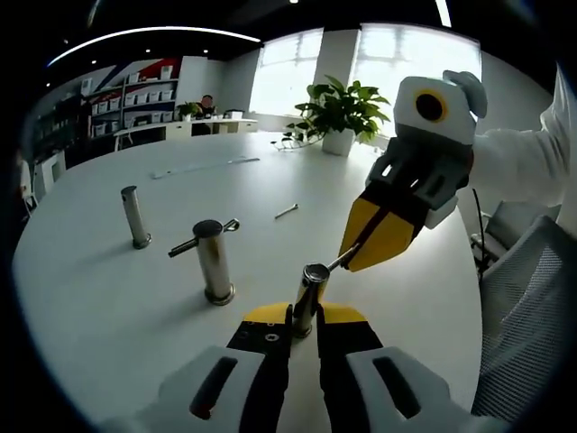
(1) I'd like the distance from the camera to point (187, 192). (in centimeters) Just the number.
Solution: 27.8
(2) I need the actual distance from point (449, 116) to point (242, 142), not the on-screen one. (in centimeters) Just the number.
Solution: 78.6
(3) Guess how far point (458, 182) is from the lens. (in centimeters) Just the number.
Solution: 10.7
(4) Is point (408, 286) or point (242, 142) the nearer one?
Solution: point (408, 286)
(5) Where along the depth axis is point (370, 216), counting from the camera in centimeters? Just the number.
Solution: 12.5
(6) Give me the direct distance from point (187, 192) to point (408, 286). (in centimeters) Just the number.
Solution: 34.7
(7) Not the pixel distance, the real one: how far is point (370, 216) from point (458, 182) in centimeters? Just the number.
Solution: 7.8
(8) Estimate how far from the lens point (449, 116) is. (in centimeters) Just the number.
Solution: 9.3
